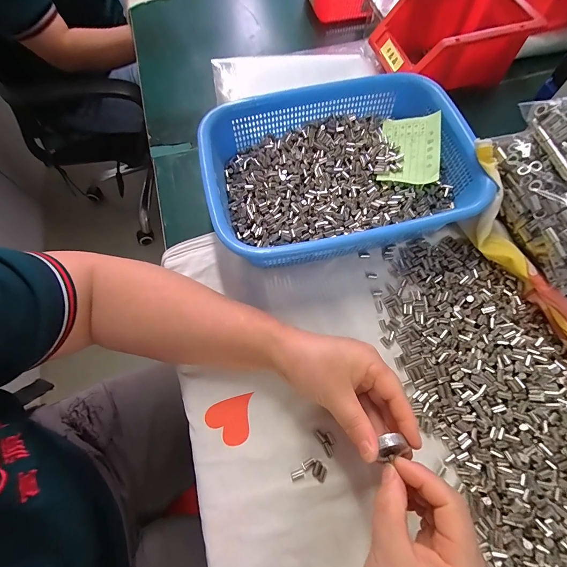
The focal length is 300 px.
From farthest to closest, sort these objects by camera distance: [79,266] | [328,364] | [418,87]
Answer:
1. [418,87]
2. [79,266]
3. [328,364]

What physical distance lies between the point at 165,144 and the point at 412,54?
1.303 feet

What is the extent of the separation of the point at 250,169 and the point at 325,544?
0.38 metres

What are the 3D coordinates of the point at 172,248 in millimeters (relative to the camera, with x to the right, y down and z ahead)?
(-128, -40, 348)

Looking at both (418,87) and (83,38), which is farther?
(83,38)

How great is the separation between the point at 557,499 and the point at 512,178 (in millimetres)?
283

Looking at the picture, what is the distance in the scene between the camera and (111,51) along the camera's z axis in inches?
25.70

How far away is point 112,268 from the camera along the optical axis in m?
0.28

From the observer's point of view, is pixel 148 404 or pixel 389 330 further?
pixel 148 404

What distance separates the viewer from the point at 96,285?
26.6 centimetres

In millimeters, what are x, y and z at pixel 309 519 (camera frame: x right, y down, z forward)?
(22, 202, 258)

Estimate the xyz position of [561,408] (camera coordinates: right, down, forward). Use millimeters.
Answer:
(241, 108, 262)

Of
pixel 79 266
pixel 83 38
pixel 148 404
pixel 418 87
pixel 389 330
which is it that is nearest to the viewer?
pixel 79 266

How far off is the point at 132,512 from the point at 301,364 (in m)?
0.35

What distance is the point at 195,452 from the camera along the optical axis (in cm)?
27.7

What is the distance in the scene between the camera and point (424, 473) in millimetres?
201

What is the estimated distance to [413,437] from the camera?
0.731ft

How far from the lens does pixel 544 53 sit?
0.45m

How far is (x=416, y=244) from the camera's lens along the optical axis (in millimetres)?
352

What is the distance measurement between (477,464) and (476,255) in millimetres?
209

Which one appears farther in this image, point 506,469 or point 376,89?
point 376,89

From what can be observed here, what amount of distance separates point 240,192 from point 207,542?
0.34 metres

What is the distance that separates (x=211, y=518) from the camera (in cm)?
25.9
